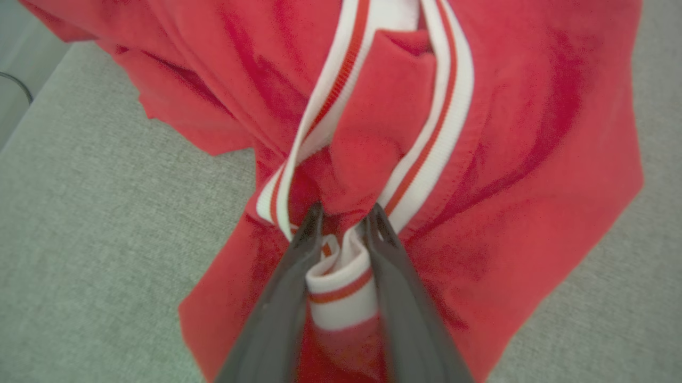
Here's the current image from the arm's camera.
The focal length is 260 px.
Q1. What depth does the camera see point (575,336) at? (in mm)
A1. That's 105 mm.

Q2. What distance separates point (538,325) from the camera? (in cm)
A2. Approximately 11 cm.

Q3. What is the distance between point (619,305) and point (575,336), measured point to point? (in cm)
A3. Somewhere around 3 cm.

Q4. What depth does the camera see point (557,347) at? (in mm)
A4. I'd say 104 mm.

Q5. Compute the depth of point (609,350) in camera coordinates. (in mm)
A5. 106 mm from the camera.

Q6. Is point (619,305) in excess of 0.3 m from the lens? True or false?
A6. False

